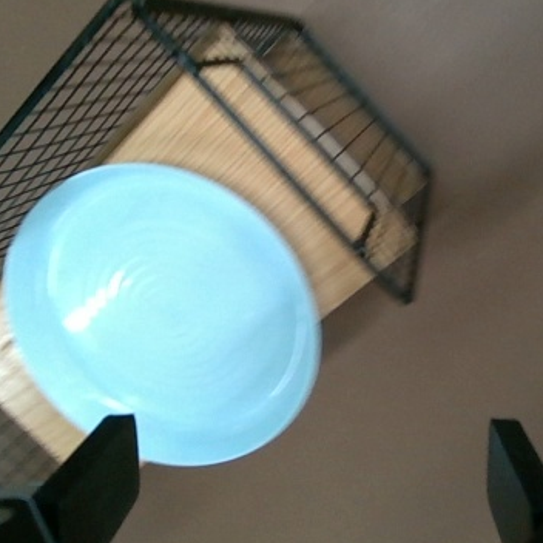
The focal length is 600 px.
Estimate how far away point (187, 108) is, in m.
0.31
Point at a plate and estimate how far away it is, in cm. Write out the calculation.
Position in the image: (161, 306)
Endpoints: (14, 239), (312, 388)
Size in pixels = sqrt((312 - 14)**2 + (388 - 239)**2) = 333 px
Physical size ~ 17.3 cm
Distance from the camera = focal length * physical size / size in pixels = 600 * 17.3 / 333 = 31.2 cm
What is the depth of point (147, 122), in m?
0.32
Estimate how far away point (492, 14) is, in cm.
42.5
